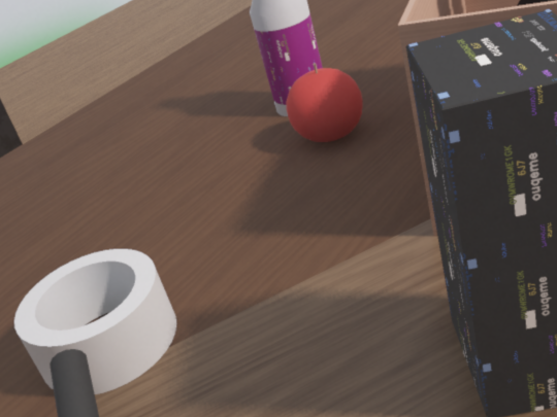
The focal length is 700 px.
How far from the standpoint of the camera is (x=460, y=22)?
44.1 cm

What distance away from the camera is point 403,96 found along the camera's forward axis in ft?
2.516

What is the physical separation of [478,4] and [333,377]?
0.454 m

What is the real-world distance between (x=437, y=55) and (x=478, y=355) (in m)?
0.154

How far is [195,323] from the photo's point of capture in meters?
0.526

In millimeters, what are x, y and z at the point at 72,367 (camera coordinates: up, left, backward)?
(-91, 118, -401)

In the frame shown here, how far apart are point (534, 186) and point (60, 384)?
0.892 ft

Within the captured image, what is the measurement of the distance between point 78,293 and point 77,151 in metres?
0.364

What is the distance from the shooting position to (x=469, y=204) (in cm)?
31.7

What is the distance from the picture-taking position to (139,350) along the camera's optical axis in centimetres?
48.5

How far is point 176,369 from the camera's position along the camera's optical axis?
1.597ft

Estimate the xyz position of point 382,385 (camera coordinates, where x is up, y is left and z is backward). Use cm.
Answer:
(-10.7, -6.3, -42.9)

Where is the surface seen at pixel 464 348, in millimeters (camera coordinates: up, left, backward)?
(-83, -110, -422)

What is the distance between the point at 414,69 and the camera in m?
0.351

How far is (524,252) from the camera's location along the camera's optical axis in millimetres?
331

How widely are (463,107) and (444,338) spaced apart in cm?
20.3

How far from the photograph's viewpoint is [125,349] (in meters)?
0.477
